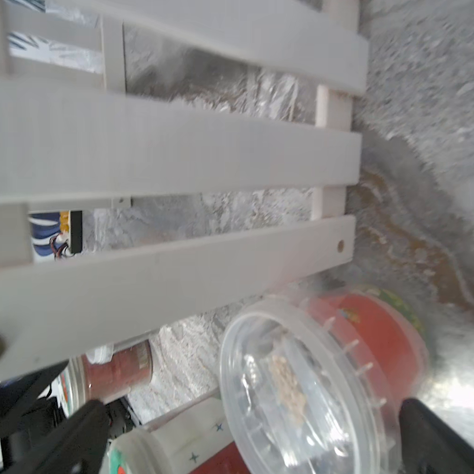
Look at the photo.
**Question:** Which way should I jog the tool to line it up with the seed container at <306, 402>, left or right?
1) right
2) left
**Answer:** 1)

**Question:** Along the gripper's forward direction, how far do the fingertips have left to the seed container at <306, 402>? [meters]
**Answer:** 0.007 meters

